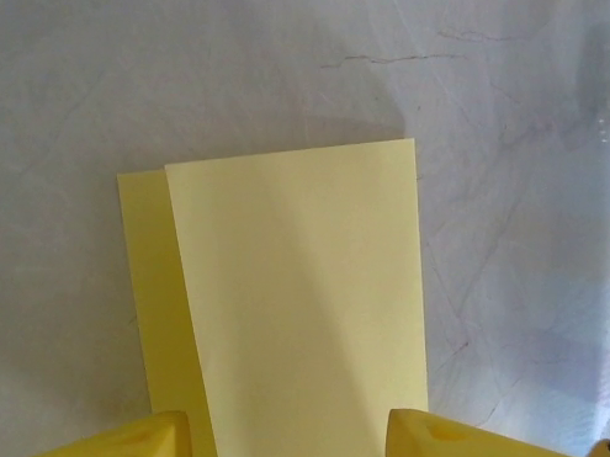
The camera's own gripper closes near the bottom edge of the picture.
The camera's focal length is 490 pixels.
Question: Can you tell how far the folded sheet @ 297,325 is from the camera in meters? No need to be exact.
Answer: 0.12

